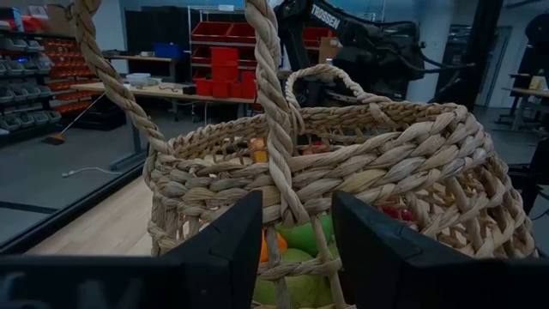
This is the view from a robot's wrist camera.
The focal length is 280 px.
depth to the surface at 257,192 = 10.2 cm
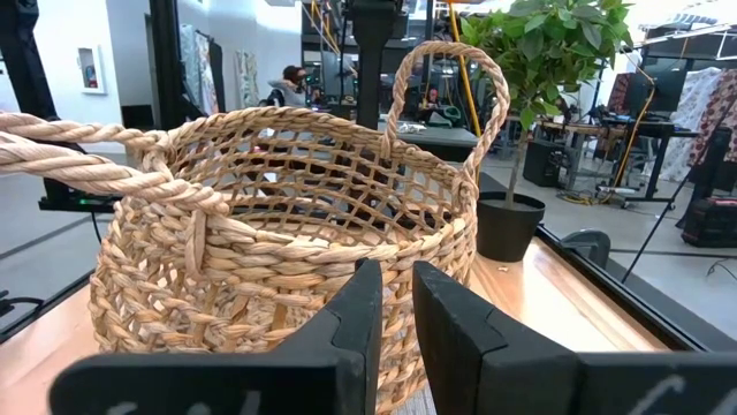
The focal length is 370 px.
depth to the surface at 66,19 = 407.6 cm
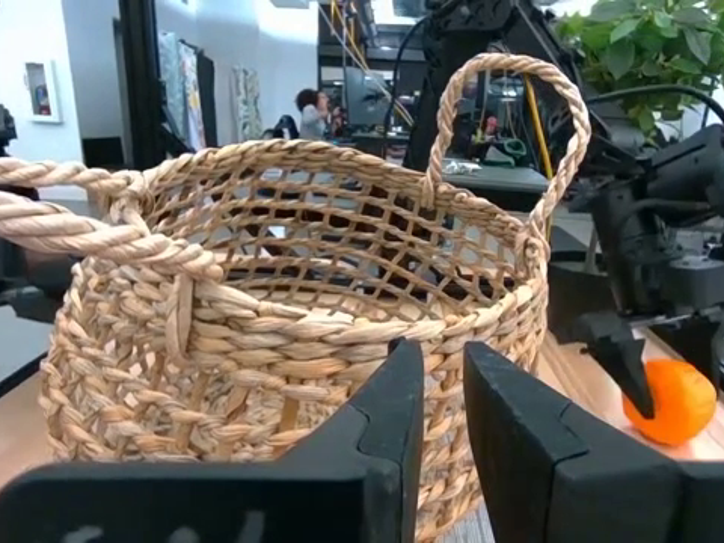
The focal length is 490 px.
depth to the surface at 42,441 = 40.4 cm
